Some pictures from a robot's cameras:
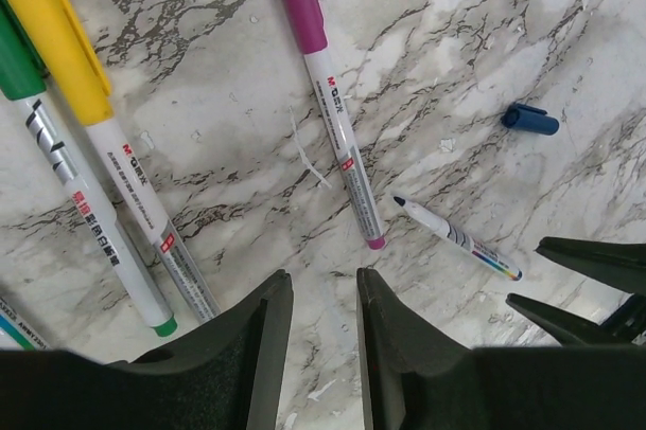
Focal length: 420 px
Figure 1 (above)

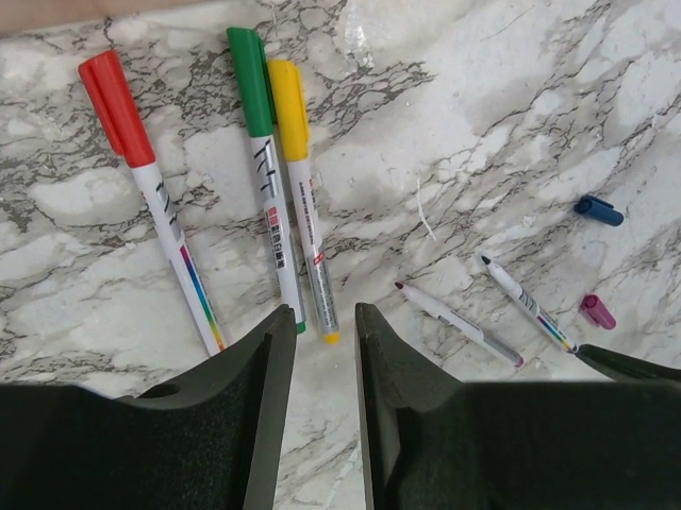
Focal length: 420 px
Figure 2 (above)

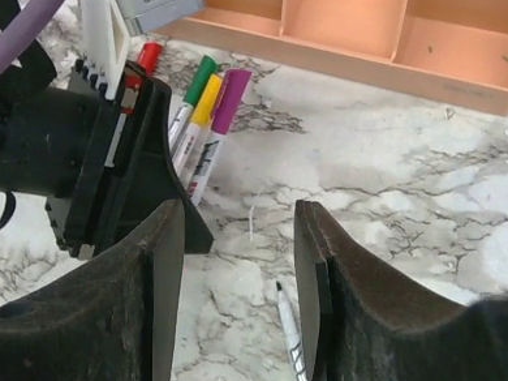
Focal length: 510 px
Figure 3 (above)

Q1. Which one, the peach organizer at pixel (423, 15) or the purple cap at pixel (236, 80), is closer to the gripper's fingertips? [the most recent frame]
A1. the purple cap

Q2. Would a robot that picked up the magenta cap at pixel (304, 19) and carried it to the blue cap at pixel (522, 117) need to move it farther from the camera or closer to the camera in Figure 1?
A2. farther

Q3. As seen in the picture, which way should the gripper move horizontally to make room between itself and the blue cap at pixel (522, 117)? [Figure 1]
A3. left

